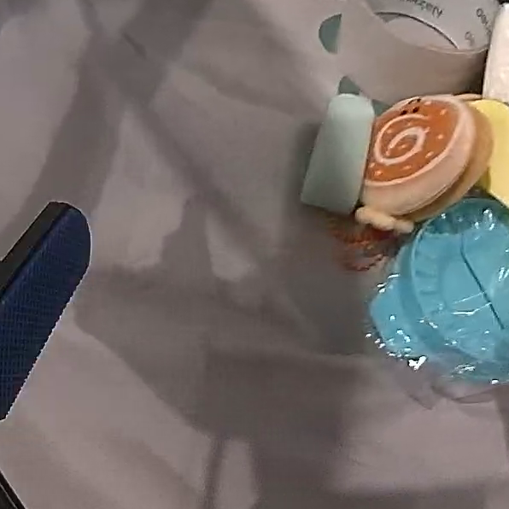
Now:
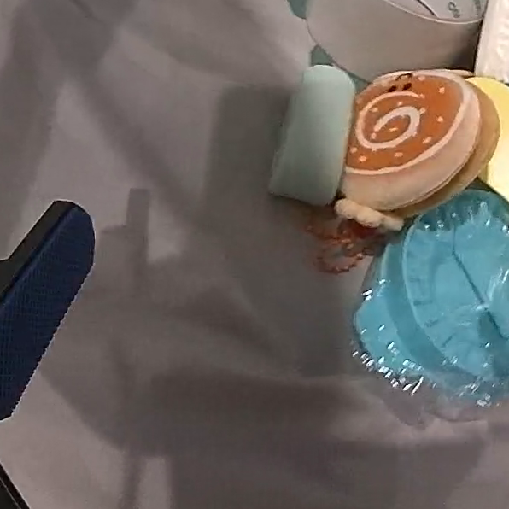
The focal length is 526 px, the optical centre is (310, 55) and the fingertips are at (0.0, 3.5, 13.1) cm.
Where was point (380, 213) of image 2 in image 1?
[393, 218]
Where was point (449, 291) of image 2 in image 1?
[455, 285]
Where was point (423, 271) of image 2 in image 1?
[431, 267]
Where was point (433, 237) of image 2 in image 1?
[442, 239]
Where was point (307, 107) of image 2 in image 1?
[331, 130]
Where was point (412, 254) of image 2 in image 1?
[421, 252]
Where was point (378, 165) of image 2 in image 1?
[390, 177]
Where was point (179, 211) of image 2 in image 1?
[223, 219]
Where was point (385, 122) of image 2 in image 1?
[397, 141]
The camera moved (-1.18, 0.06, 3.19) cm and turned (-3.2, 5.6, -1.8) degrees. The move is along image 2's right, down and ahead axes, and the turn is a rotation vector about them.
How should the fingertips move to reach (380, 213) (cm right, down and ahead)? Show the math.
Same point in image 1: (393, 218)
Lens distortion: small
With the camera's turn undone = (393, 218) rotated by (3.2, -5.6, 1.8) degrees = (336, 187)
Disparity in x = 336 - 380 = -44 px
Pixels from centre = 336 - 310 = 26 px
Depth = (focal length * move right - pixels from centre * move ahead) / disparity = (526 * (-1.18) - 26 * 3.19) / (-44) = (-620.68 - 82.94) / (-44) = -703.62 / (-44) = 16.0 cm
Right of the camera ~ 2.2 cm
Down from the camera ~ 5.0 cm
Offset = (right, down, depth) - fingertips = (2.2, 5.0, 16.0) - (0.0, 3.5, 13.1) = (2.2, 1.5, 2.9) cm
Between the fingers? no
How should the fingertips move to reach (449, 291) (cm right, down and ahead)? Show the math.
Same point in image 1: (455, 285)
Lens distortion: noticeable, but triangulation still works here
With the camera's turn undone = (455, 285) rotated by (3.2, -5.6, 1.8) degrees = (392, 250)
Disparity in x = 392 - 449 = -57 px
Pixels from centre = 392 - 310 = 82 px
Depth = (focal length * move right - pixels from centre * move ahead) / disparity = (526 * (-1.18) - 82 * 3.19) / (-57) = (-620.68 - 261.58) / (-57) = -882.26 / (-57) = 15.5 cm
Right of the camera ~ 4.5 cm
Down from the camera ~ 7.7 cm
Offset = (right, down, depth) - fingertips = (4.5, 7.7, 15.5) - (0.0, 3.5, 13.1) = (4.5, 4.2, 2.4) cm
Between the fingers? no
